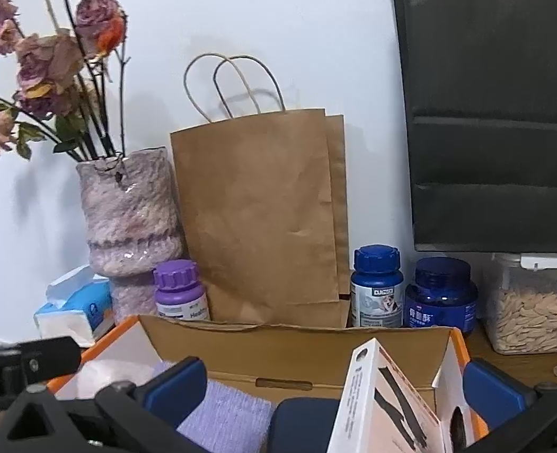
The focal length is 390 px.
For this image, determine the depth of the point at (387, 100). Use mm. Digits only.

436

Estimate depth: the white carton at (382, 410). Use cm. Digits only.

20

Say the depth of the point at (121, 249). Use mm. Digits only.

450

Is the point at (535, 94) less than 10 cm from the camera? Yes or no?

no

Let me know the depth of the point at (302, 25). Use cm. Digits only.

44

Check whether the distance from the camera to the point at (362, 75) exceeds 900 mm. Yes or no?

no

